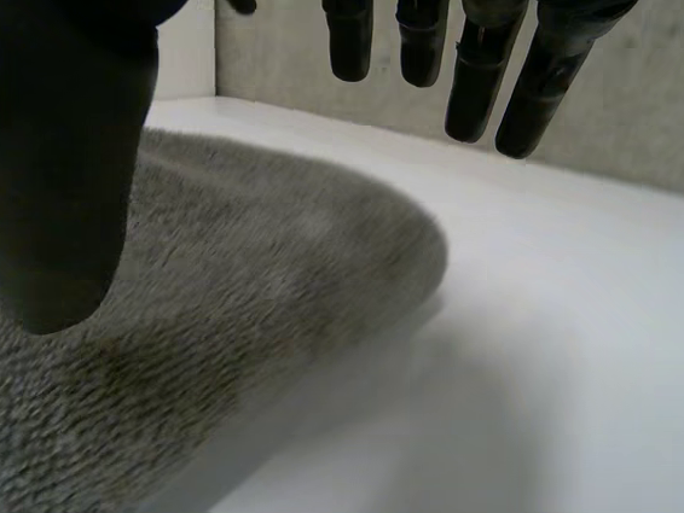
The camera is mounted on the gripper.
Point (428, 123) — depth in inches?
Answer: 27.5
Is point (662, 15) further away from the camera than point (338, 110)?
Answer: No
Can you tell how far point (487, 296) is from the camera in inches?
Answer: 12.2
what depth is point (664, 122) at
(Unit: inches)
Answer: 21.3
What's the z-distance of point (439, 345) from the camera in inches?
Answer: 10.0
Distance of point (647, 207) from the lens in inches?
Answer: 19.9
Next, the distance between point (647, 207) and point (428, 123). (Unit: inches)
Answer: 12.1
